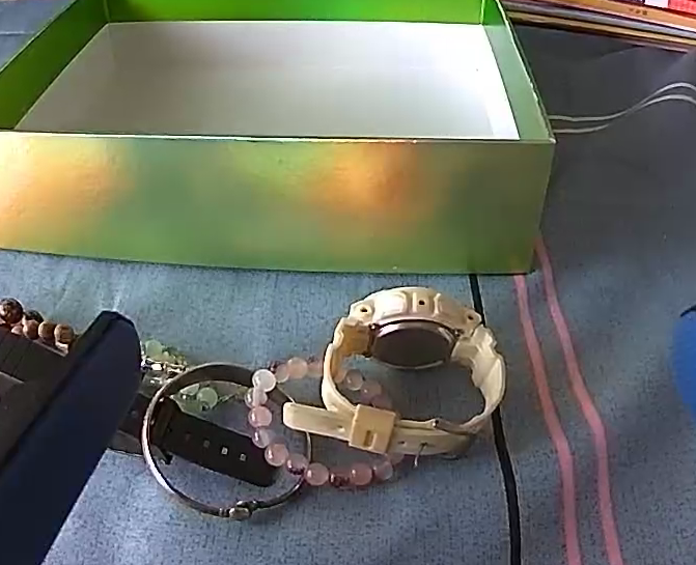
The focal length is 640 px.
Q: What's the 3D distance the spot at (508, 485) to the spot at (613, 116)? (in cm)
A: About 26.5 cm.
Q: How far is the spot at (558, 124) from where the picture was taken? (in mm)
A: About 374 mm.
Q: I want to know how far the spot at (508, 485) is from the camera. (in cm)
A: About 21.8 cm.
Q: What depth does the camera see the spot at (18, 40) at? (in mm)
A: About 491 mm.
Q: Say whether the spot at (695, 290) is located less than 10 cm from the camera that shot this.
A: No.
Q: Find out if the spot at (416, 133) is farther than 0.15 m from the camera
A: Yes.
